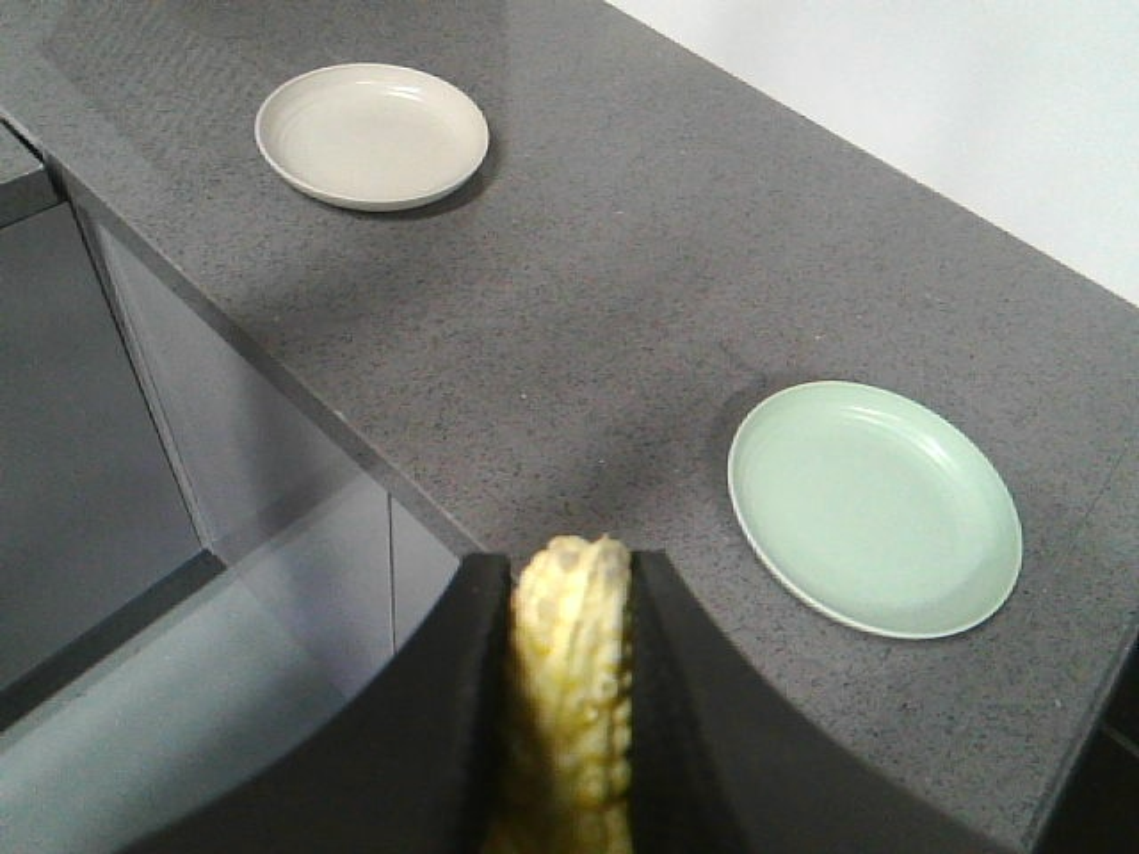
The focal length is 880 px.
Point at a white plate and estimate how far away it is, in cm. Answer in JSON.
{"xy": [362, 134], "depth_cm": 77.6}
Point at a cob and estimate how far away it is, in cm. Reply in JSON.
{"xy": [563, 781], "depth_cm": 10.1}
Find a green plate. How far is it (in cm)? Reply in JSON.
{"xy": [872, 507], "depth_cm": 60.6}
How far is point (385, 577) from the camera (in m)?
0.744
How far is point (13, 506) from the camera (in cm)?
94.7
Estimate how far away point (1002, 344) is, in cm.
73.6
